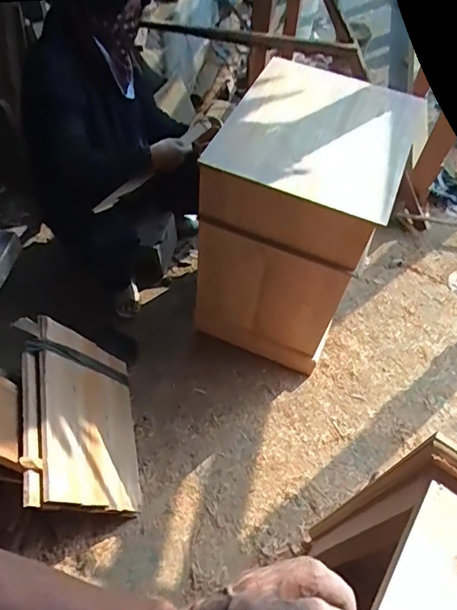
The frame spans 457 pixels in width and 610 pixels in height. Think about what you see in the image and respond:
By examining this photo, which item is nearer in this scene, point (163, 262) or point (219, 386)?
point (219, 386)

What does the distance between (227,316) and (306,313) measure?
292 millimetres

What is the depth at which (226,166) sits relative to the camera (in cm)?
99.8

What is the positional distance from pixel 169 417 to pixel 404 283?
1033 millimetres

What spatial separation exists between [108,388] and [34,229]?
37.56 inches

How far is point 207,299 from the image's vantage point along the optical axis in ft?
5.11

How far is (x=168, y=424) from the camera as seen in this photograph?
1.49 meters

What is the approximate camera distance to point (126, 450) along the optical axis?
4.485 ft

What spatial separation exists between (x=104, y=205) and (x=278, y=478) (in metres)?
0.94

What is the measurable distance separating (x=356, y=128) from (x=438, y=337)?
2.919 ft

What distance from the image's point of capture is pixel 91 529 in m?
1.30

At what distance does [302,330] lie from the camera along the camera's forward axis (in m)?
1.45

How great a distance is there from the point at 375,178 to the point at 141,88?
73.7cm

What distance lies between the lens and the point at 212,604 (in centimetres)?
32.8

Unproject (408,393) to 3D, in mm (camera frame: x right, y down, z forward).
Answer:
(595, 293, 1543)

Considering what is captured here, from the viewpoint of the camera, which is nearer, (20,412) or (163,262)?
(20,412)

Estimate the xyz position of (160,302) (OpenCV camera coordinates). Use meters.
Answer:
(-0.255, -0.011, 1.745)

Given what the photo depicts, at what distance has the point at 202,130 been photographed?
1304 millimetres

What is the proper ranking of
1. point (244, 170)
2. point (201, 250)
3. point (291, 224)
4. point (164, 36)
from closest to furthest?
1. point (244, 170)
2. point (291, 224)
3. point (201, 250)
4. point (164, 36)

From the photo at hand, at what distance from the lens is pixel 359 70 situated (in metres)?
1.55

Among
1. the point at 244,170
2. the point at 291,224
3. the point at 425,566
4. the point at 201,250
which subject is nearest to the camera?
the point at 425,566

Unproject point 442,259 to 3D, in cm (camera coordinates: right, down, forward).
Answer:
(87.5, -18.4, 191.7)

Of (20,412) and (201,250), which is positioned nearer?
(20,412)
